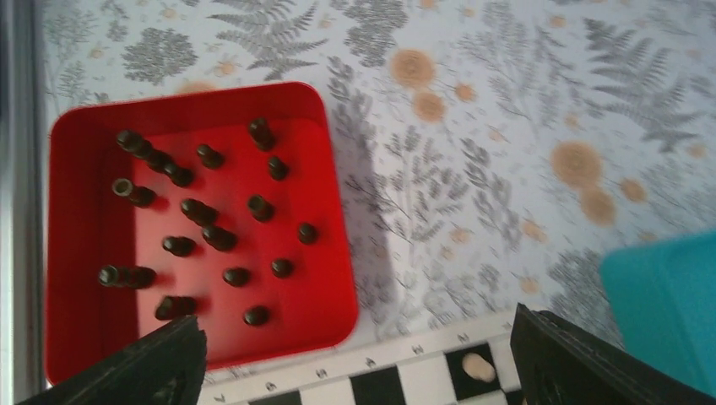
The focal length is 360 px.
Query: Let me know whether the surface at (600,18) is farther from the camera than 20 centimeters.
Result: Yep.
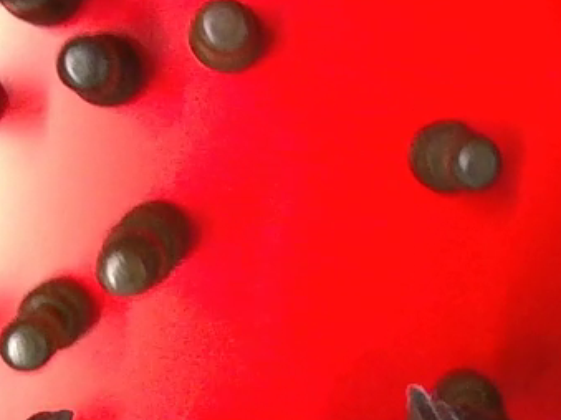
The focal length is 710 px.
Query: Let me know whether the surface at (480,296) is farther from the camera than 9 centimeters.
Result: Yep.
